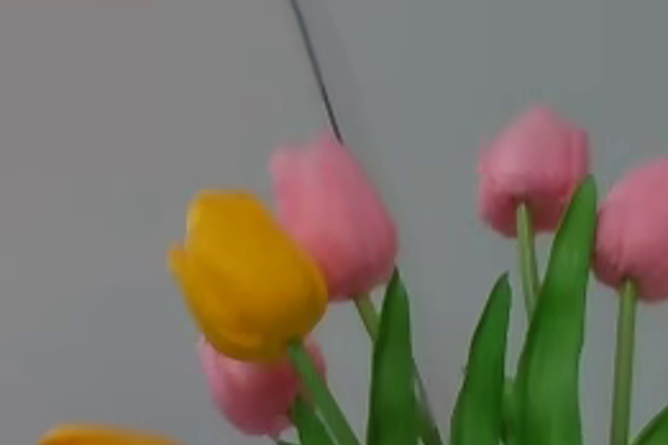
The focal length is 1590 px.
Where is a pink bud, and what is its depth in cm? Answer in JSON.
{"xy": [656, 231], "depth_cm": 41.2}
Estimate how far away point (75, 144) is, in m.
0.897
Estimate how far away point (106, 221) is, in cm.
90.7
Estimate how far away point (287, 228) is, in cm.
42.3
